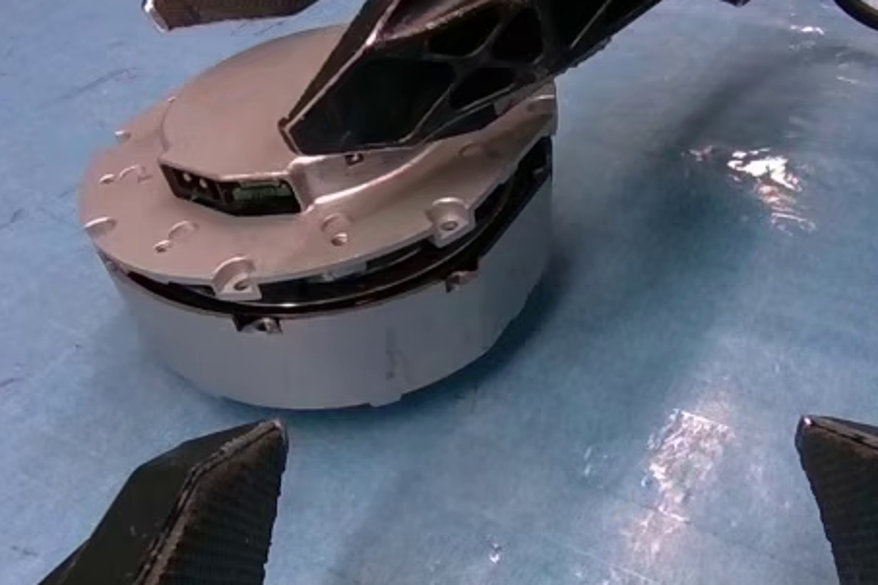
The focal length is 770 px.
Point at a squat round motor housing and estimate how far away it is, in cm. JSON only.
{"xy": [295, 281], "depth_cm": 12.9}
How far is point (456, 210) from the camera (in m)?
0.13
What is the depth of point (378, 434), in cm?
15.2
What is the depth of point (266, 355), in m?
0.14
